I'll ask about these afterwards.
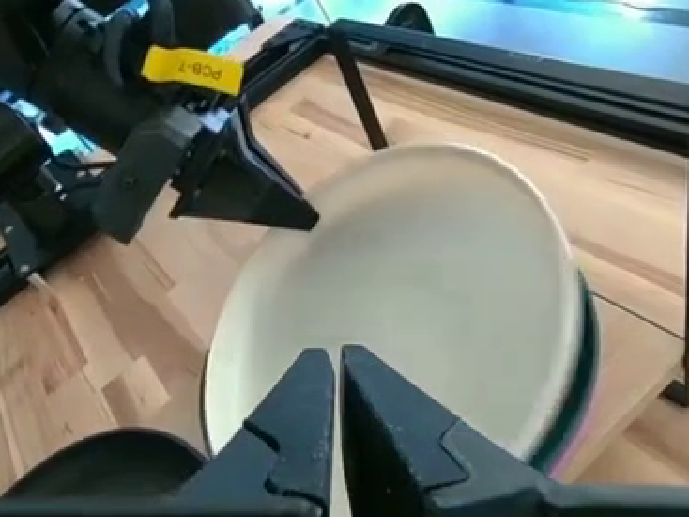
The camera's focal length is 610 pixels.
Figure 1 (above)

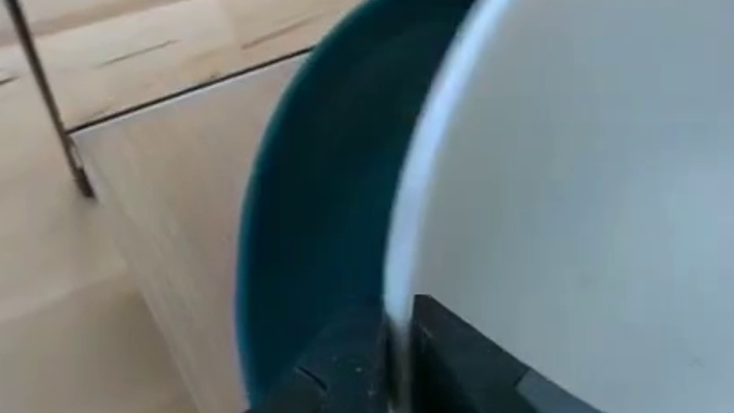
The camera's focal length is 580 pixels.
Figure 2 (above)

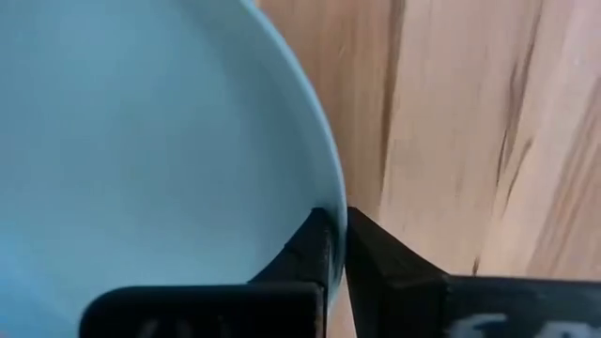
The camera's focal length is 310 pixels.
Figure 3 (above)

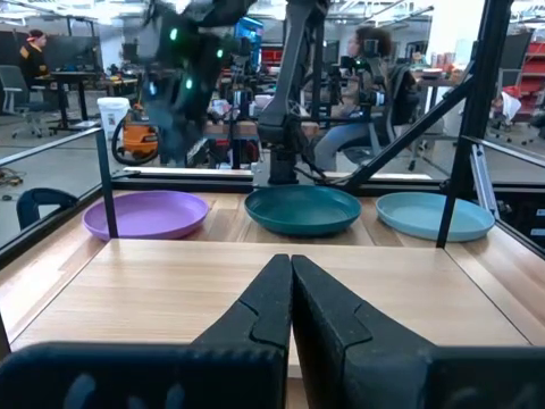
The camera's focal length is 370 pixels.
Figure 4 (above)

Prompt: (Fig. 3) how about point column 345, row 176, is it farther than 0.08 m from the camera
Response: Yep

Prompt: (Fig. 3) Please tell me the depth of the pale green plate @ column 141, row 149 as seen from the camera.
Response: Approximately 0.116 m.

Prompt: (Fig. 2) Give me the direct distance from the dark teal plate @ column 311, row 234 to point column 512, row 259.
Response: Just about 0.047 m.

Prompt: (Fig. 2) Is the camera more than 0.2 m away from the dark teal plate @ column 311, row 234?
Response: Nope

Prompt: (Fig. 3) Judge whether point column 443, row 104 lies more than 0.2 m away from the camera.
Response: Nope

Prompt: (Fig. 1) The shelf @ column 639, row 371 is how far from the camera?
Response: I'd estimate 0.289 m.

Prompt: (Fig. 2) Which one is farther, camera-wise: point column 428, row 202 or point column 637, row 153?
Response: Looks like point column 637, row 153.

